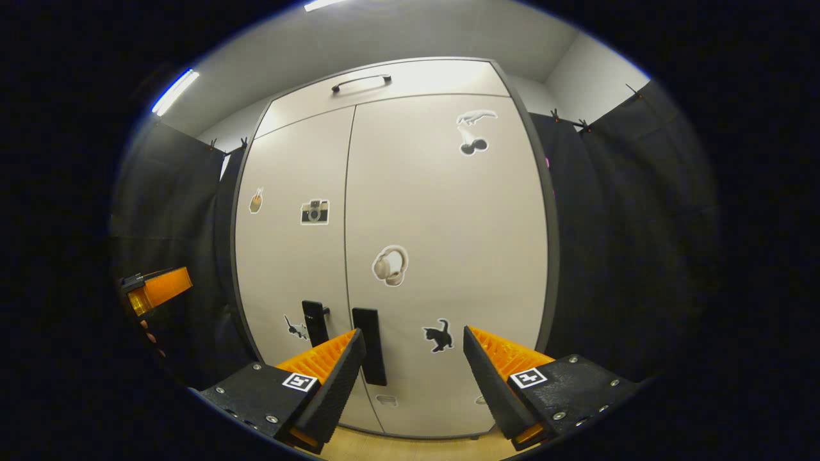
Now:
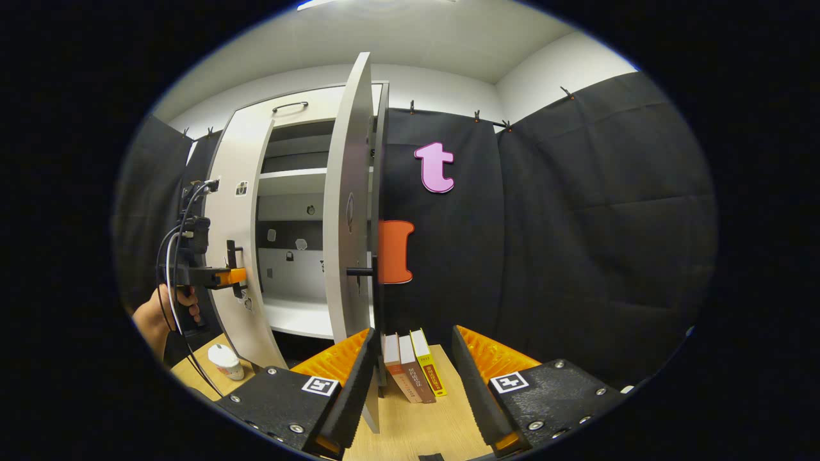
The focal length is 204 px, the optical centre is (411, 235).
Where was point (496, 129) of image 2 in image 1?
[576, 130]
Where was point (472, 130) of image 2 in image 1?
[557, 131]
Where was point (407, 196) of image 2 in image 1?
hidden
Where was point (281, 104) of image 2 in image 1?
[344, 80]
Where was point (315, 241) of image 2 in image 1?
hidden
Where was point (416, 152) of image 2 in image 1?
hidden
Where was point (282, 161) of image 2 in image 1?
hidden
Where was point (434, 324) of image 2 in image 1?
hidden
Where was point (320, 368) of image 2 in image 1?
on the gripper
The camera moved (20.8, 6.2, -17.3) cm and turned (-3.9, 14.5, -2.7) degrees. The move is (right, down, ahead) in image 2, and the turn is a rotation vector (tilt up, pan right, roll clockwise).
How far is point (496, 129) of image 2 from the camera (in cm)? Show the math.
In image 1: (576, 130)
Lens distortion: too large to triangulate
Depth ≈ 100.9 cm
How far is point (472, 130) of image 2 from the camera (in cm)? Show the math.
In image 1: (557, 131)
Lens distortion: too large to triangulate
Depth ≈ 96.4 cm
